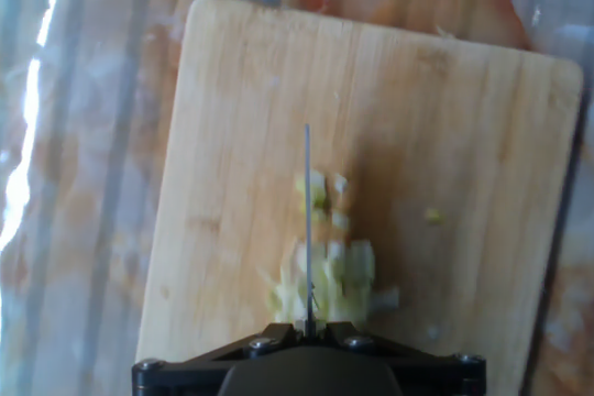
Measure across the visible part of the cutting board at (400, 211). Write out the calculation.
Real size ≈ 23.5 cm
Edges: (164, 176), (551, 234)
Apparent size = √((551 − 164)² + (234 − 176)²) = 391 px
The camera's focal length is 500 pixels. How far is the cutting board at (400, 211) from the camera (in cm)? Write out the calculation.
Depth = focal length × real size ÷ apparent size = 500 × 23.5 ÷ 391 = 30.1 cm
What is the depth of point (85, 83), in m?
0.314
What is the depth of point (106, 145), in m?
0.317
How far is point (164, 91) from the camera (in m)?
0.313
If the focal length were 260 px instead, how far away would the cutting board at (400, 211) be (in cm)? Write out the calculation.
Depth = focal length × real size ÷ apparent size = 260 × 23.5 ÷ 391 = 15.6 cm
